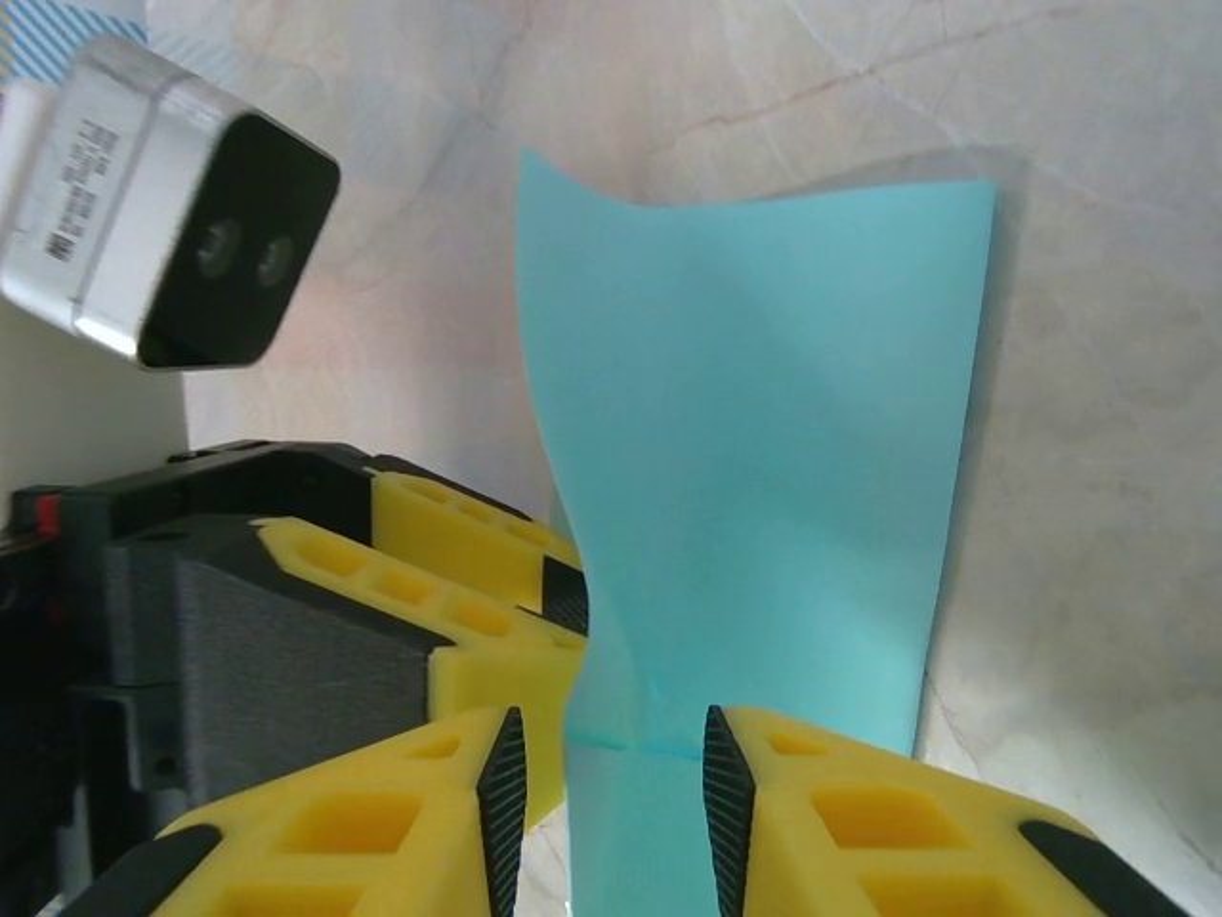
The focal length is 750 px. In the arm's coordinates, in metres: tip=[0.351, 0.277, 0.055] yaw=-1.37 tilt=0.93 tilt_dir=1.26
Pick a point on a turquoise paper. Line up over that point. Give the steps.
Turquoise paper: pixel (749, 371)
Going straight down, the gripper lands at: (819, 666)
Offset right in the image: about -0.014 m
Offset up in the image: about 0.048 m
Image right, in the arm's axes = (cos(yaw), sin(yaw)) = (cos(-1.37), sin(-1.37)) = (0.199, -0.980)
Image up, in the arm's axes = (-sin(yaw), cos(yaw)) = (0.980, 0.199)
Move = offset right * image right + offset up * image up = -0.014 * (0.199, -0.980) + 0.048 * (0.980, 0.199) = (0.044, 0.023) m
Target = tip + move = (0.351, 0.277) + (0.044, 0.023) = (0.395, 0.300) m
Distance to move = sqrt(0.044^2 + 0.023^2) = 0.050 m
Already lined up (within 0.02 m)? 0.050 >= 0.02, so no
